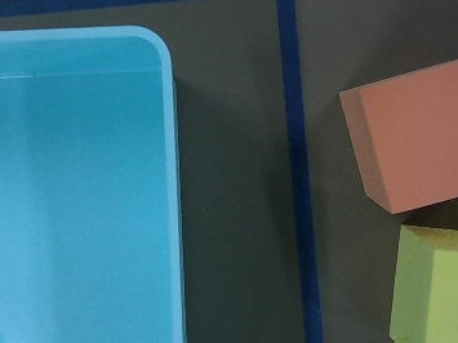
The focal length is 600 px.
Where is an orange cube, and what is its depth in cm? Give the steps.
Pixel: (431, 137)
Opposite edges: (414, 71), (448, 199)
Span in pixels = √((448 − 414)² + (199 − 71)²) = 132 px
True span ≈ 6.1 cm
Distance = focal length × true span ÷ span in pixels = 600 × 6.1 ÷ 132 = 27.7 cm
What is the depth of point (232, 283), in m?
0.341
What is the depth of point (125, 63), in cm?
31.0
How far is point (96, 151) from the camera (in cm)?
33.9
